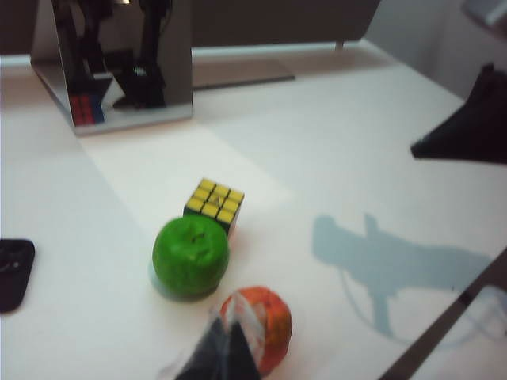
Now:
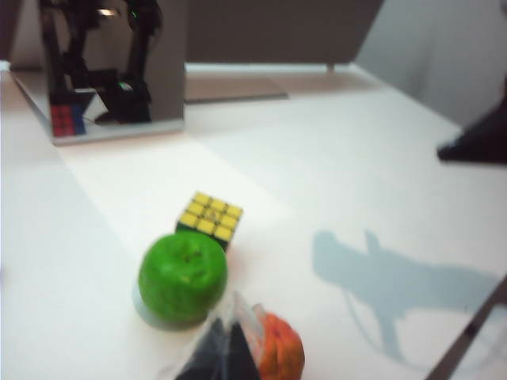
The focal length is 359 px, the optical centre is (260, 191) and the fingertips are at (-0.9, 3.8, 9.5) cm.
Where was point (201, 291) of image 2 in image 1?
[205, 267]
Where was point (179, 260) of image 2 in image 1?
[186, 240]
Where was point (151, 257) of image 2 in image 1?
[162, 238]
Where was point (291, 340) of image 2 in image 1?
[280, 310]
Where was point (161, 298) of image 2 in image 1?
[171, 272]
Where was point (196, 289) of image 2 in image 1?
[201, 265]
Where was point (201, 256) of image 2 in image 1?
[205, 237]
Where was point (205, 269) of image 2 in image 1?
[208, 249]
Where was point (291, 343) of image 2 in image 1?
[280, 312]
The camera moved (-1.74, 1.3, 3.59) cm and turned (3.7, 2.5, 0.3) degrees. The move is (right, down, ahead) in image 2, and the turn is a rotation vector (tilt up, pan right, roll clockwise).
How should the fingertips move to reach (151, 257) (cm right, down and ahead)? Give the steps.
In image 1: (162, 238)
Lens distortion: small
Corrected for the turn = (162, 238) rotated by (-3.7, -2.5, -0.3) degrees = (144, 263)
Disparity in x = 144 - 151 = -7 px, too small to triangulate
Depth ≈ 30.8 cm
Right of the camera = (x - centre x) × depth / focal length = (151 - 260) × 30.8 / 359 = -9.4 cm
Down from the camera = (y - centre y) × depth / focal length = (257 - 191) × 30.8 / 359 = 5.7 cm
From the fingertips = (right, down, depth) - fingertips = (-9.4, 5.7, 30.8) - (-0.9, 3.8, 9.5) = (-8.5, 1.9, 21.3) cm
Between the fingers? no
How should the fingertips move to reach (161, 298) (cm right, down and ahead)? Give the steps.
In image 1: (171, 272)
Lens distortion: small
Corrected for the turn = (171, 272) rotated by (-3.7, -2.5, -0.3) degrees = (153, 298)
Disparity in x = 153 - 161 = -8 px, too small to triangulate
Depth ≈ 29.8 cm
Right of the camera = (x - centre x) × depth / focal length = (161 - 260) × 29.8 / 359 = -8.2 cm
Down from the camera = (y - centre y) × depth / focal length = (298 - 191) × 29.8 / 359 = 8.9 cm
From the fingertips = (right, down, depth) - fingertips = (-8.2, 8.9, 29.8) - (-0.9, 3.8, 9.5) = (-7.3, 5.1, 20.3) cm
Between the fingers? no
